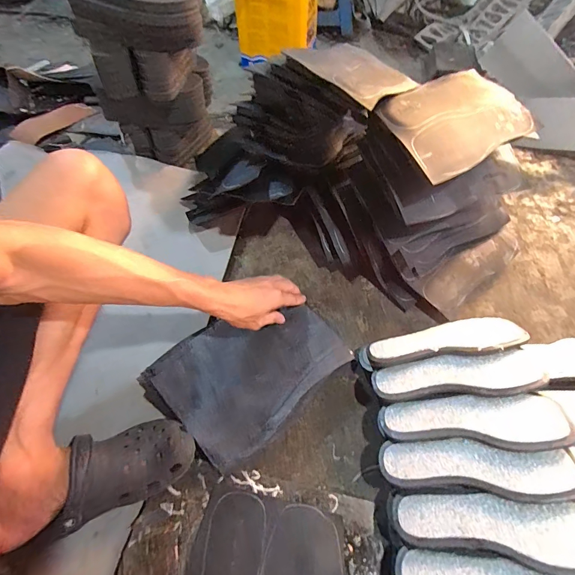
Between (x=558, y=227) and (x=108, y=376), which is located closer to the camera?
(x=108, y=376)

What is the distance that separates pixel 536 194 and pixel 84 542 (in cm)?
112.6

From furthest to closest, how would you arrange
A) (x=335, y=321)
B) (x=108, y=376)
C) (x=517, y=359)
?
(x=335, y=321) > (x=108, y=376) > (x=517, y=359)

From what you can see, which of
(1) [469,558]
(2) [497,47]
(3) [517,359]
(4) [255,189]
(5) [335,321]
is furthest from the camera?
(2) [497,47]

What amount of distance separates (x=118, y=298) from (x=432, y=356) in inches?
18.34

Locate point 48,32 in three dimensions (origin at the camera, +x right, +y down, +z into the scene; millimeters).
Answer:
(-1013, -1079, 1525)

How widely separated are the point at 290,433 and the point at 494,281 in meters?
0.511

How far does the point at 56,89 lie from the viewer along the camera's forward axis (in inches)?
43.78

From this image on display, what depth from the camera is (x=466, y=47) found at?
1294mm

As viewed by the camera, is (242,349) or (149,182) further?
(149,182)

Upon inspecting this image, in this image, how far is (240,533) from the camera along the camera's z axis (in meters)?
0.464

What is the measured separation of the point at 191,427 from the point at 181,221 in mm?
470

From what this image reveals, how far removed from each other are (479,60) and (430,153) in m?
0.932

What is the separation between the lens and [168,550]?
450 mm

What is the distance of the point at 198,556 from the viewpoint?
44.8 cm

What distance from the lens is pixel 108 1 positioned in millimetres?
667

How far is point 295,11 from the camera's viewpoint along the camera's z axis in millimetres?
1144

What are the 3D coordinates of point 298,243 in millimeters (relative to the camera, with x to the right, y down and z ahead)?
(23, -98, 800)

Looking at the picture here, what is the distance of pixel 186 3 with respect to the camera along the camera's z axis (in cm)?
66.5

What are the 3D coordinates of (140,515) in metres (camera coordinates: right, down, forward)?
(-0.194, 0.301, 0.475)

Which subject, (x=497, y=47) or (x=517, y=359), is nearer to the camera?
(x=517, y=359)

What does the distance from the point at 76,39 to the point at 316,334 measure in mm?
1632

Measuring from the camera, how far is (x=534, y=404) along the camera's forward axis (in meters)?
0.500
